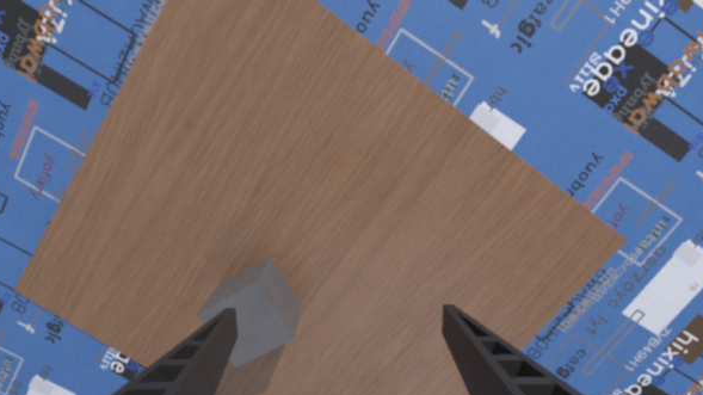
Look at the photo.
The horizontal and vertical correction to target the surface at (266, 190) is 4.4cm left and 4.2cm up.
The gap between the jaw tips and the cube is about 6.3cm.
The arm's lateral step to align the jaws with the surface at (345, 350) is 0.6cm right.
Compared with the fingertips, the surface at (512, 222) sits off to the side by 10.8cm right.
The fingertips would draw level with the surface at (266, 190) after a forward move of 8.0cm.
